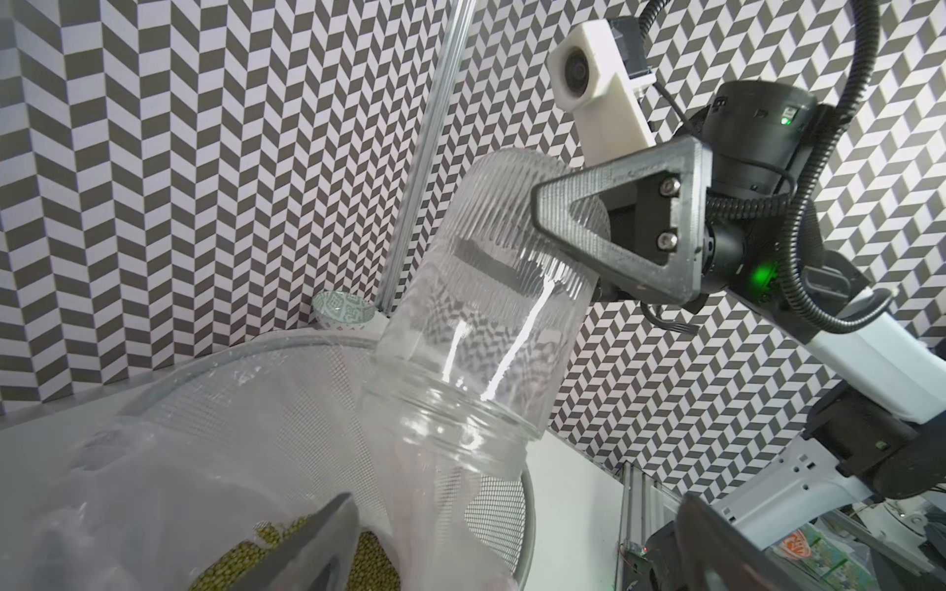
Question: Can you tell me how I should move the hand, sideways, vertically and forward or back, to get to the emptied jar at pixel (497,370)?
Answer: 0.0 centimetres right, 1.0 centimetres up, 4.5 centimetres forward.

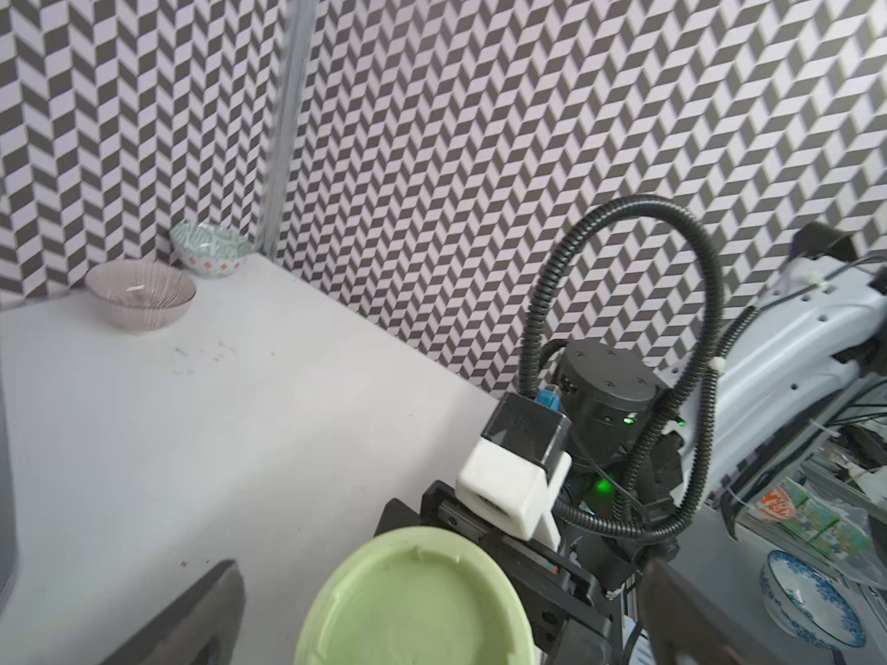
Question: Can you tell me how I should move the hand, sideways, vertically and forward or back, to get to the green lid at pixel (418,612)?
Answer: 0.0 centimetres left, 5.0 centimetres down, 2.0 centimetres forward.

